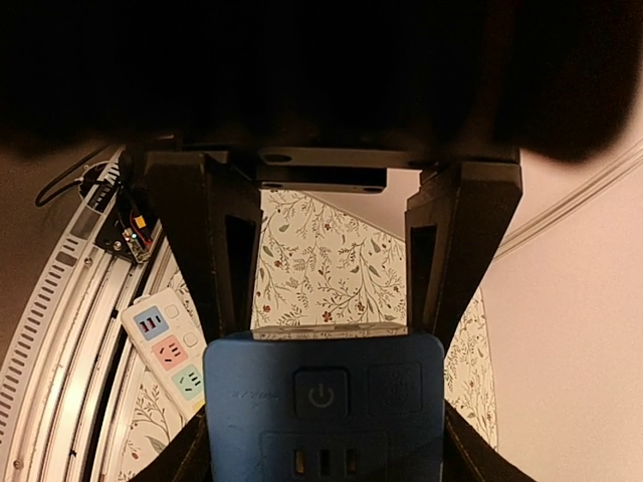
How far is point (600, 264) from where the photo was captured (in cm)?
54.7

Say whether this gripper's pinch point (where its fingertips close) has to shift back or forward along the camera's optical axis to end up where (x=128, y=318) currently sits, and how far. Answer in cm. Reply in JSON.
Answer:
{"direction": "forward", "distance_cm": 26.0}

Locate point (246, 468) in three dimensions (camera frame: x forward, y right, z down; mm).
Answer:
(69, -18, 55)

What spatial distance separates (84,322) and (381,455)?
0.414m

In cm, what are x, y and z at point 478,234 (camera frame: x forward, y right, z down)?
(8.2, 4.0, -0.1)

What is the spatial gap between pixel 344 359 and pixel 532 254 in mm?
815

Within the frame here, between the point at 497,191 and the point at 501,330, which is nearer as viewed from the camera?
the point at 497,191

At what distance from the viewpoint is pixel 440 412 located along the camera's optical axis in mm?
70

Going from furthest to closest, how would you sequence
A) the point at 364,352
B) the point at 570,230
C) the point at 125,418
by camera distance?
the point at 570,230 → the point at 125,418 → the point at 364,352

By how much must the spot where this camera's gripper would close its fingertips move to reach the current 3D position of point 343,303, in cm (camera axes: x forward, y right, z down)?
(48.0, 3.2, 5.6)

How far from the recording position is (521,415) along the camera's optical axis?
57.7cm

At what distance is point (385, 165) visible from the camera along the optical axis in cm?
9.5

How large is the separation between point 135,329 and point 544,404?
0.737 meters

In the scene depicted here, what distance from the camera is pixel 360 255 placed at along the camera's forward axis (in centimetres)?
65.3

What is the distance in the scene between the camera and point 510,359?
666 mm

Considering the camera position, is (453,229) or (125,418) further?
(125,418)

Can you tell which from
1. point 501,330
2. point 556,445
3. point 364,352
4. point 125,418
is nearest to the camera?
point 364,352

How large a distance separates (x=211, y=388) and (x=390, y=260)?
640mm

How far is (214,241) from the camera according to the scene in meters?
0.091

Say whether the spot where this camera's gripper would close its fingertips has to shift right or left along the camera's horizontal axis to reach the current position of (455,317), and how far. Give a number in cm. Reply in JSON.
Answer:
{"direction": "right", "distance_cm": 3.6}

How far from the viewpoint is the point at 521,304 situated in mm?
700

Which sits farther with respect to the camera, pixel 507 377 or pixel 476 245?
pixel 507 377

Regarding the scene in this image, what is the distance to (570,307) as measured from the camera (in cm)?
58.1

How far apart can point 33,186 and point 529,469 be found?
1.006m

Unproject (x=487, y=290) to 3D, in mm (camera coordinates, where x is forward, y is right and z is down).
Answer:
(809, 424, 133)

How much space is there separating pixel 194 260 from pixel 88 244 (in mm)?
410

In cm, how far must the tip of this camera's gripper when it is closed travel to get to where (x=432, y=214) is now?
6.9
